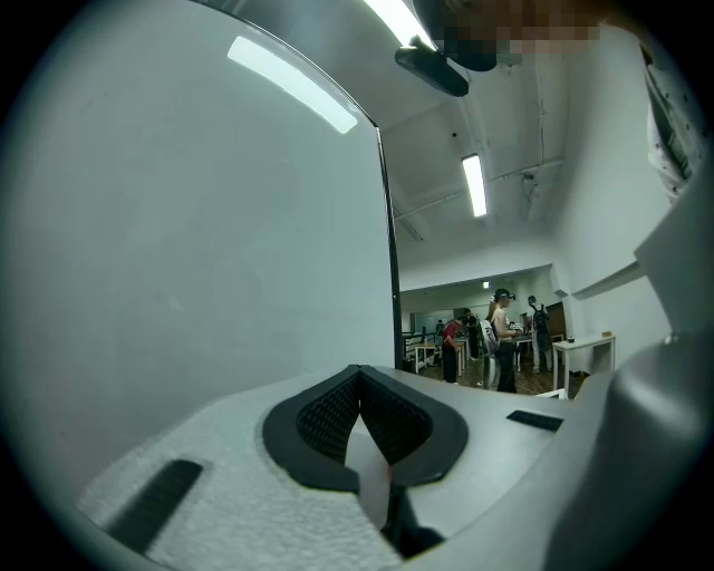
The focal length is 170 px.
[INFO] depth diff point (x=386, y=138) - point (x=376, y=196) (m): 1.4
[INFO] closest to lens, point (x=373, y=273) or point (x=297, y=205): point (x=297, y=205)
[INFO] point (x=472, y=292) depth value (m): 4.9
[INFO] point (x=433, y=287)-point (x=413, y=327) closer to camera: point (x=433, y=287)
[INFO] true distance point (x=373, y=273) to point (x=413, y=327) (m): 5.6
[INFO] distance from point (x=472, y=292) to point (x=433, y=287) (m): 2.4
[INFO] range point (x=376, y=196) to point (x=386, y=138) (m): 2.2
